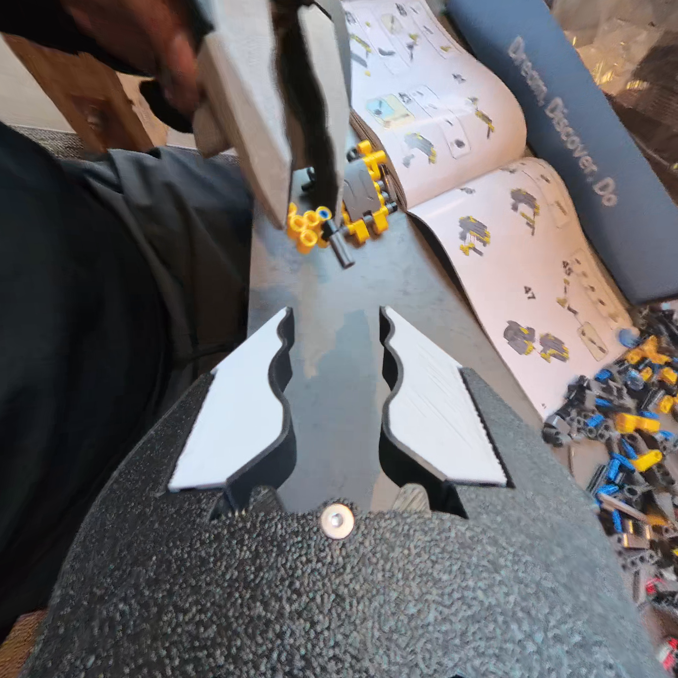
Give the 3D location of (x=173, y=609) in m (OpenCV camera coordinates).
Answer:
(-0.024, 0.039, 0.041)

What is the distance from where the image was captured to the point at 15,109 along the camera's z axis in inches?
33.27

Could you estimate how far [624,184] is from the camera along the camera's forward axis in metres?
0.208

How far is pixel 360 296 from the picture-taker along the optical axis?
0.195 m

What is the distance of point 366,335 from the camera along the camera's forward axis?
0.191 meters

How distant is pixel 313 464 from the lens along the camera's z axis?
0.168 m

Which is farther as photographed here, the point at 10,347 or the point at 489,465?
the point at 10,347

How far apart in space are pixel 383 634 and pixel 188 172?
34.9cm

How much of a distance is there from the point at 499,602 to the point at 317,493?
0.138m

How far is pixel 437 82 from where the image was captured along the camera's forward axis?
0.755ft

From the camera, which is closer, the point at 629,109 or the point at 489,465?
the point at 489,465

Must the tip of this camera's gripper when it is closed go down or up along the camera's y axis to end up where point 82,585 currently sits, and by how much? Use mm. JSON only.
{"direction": "down", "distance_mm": 55}

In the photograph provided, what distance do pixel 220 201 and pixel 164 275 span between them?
96mm

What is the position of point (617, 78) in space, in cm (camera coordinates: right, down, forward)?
(19.4, -18.1, 19.9)

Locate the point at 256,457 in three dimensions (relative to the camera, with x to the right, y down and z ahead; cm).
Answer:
(-1.9, 2.8, 6.6)

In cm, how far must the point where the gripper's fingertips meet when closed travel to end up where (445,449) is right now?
9.7

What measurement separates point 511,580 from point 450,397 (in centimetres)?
4.5

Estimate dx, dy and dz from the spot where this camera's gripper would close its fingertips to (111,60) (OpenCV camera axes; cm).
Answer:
(-14.3, -16.1, 2.6)

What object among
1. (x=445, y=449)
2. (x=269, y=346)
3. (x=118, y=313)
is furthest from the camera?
(x=118, y=313)

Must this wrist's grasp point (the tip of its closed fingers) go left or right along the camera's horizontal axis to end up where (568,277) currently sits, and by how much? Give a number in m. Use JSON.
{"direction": "right", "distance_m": 0.185}

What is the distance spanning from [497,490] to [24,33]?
332mm

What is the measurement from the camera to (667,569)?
19.7cm

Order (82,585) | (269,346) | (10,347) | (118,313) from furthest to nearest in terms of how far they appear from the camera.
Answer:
(118,313) > (10,347) > (269,346) > (82,585)

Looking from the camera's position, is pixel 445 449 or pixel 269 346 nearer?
pixel 445 449

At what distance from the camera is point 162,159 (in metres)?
0.269

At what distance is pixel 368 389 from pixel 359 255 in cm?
9.3

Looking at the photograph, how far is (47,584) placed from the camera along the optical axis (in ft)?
0.639
